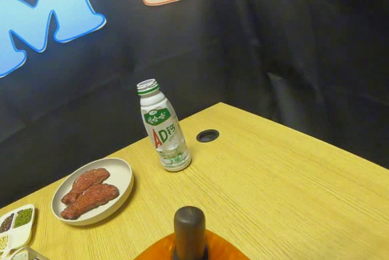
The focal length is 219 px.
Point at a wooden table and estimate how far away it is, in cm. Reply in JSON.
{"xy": [327, 211], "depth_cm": 22.8}
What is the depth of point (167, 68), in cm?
60.8
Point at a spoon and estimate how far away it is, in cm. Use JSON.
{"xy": [189, 232], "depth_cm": 9.4}
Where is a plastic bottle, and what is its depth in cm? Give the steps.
Location: (164, 128)
Opposite edges: (147, 131), (177, 120)
Apparent size = √((177 − 147)² + (131 − 120)²) = 32 px
Real size ≈ 5.6 cm
Depth = focal length × real size / apparent size = 219 × 5.6 / 32 = 38.3 cm
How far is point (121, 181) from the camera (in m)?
0.43
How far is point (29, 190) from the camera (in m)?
0.53
